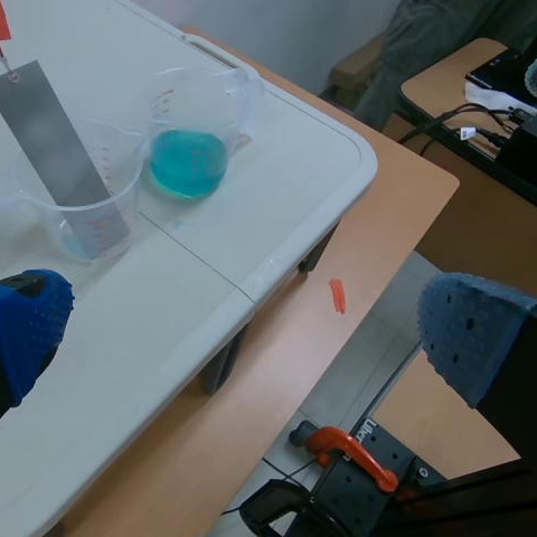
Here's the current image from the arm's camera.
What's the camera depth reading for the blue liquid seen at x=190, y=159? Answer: 16.0 inches
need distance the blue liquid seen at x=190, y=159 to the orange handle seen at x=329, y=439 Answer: 14.3 inches
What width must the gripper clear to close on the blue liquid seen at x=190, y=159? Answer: 2.9 inches
